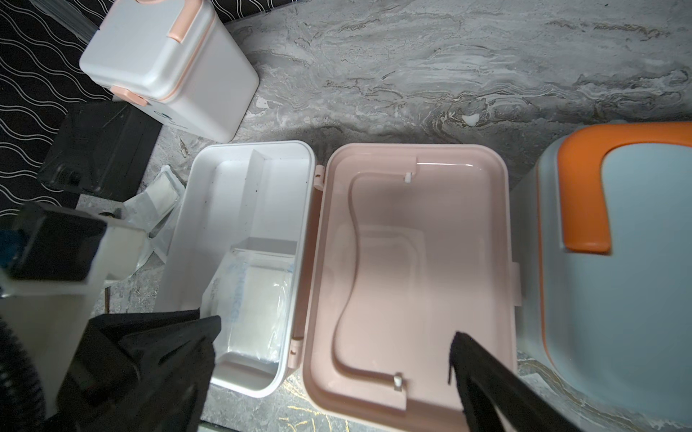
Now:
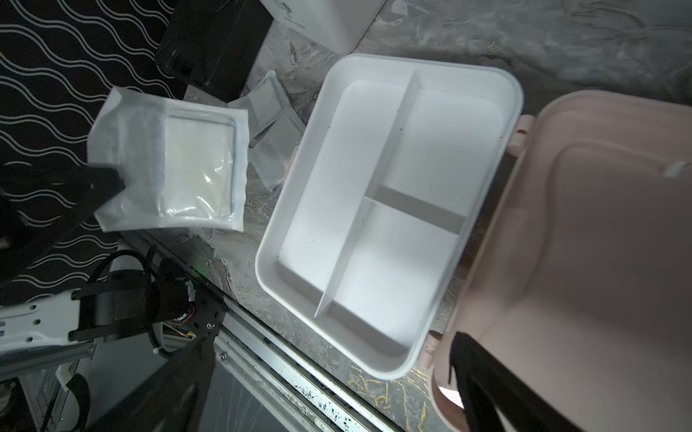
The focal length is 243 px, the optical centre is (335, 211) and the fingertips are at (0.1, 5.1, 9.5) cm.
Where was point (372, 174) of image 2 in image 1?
[235, 230]
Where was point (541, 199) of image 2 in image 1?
[350, 215]
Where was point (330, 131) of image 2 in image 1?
[207, 205]
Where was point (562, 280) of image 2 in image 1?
[374, 267]
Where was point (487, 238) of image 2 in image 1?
[317, 251]
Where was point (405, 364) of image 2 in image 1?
[276, 372]
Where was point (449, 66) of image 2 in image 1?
[270, 144]
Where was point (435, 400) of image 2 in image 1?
[308, 394]
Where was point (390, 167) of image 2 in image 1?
[252, 221]
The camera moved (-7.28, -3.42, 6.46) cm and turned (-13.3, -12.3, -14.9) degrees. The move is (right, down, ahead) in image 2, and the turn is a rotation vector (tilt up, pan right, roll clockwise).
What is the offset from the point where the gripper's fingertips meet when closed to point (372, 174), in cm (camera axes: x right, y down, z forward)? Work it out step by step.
Match in image 1: (235, 230)
Lens distortion: small
With the camera's turn undone = (235, 230) rotated by (13.3, 12.3, 14.9) degrees = (296, 155)
Shift in x = 296 - 372 = -76 px
Pixels from centre = 296 - 335 = -39 px
Depth = (focal length * move right - pixels from centre * move ahead) / shift = (243 * (-7.28) - (-39) * 6.46) / (-76) = (-1769.04 - (-251.94)) / (-76) = -1517.1 / (-76) = 20.0 cm
Right of the camera: about 3.0 cm
Down from the camera: about -2.8 cm
From the fingertips = (right, down, depth) - fingertips = (3.0, -2.8, 20.0) - (0.1, 5.1, 9.5) = (2.9, -7.9, 10.5) cm
Would closing now pinch that exact spot? no
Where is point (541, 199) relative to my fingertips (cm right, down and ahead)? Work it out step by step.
Match in image 1: (350, 215)
Lens distortion: small
With the camera's turn undone = (350, 215) rotated by (13.3, 12.3, 14.9) degrees = (410, 168)
Shift in x = 410 - 541 = -131 px
Pixels from centre = 410 - 335 = 75 px
Depth = (focal length * move right - pixels from centre * move ahead) / shift = (243 * (-7.28) - 75 * 6.46) / (-131) = (-1769.04 - 484.5) / (-131) = -2253.54 / (-131) = 17.2 cm
Right of the camera = (x - centre x) * depth / focal length = (541 - 335) * 17.2 / 243 = 14.6 cm
Down from the camera = (y - centre y) * depth / focal length = (199 - 211) * 17.2 / 243 = -0.8 cm
From the fingertips = (right, down, depth) - fingertips = (14.6, -0.8, 17.2) - (0.1, 5.1, 9.5) = (14.5, -5.9, 7.7) cm
Would closing now pinch that exact spot? no
